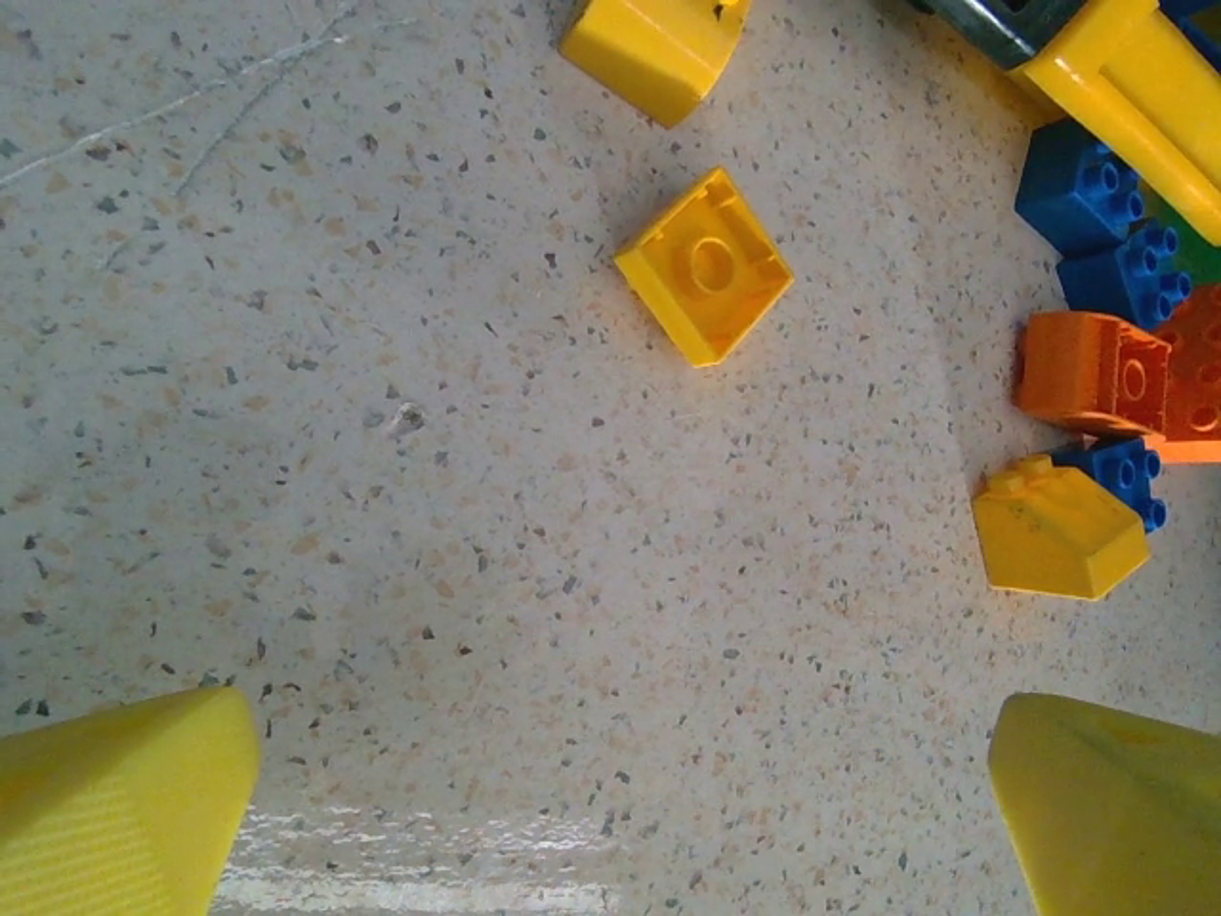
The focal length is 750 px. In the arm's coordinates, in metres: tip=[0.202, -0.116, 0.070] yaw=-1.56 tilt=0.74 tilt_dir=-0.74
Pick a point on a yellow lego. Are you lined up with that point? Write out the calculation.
Yellow lego: pixel (704, 268)
Spot straight below the gripper: (457, 643)
Offset right in the picture ≈ 0.048 m
Offset up in the picture ≈ 0.078 m
Picture right, in the arm's axes = (cos(yaw), sin(yaw)) = (cos(-1.56), sin(-1.56)) = (0.011, -1.000)
Picture up, in the arm's axes = (-sin(yaw), cos(yaw)) = (1.000, 0.011)
Move = offset right × picture right + offset up × picture up = 0.048 × (0.011, -1.000) + 0.078 × (1.000, 0.011) = (0.079, -0.047) m
Target = tip + move = (0.202, -0.116) + (0.079, -0.047) = (0.281, -0.163) m
Length of the move = √(0.079² + (-0.047)²) = 0.092 m
Lined up (within 0.02 m)? 0.092 ≥ 0.02, so no
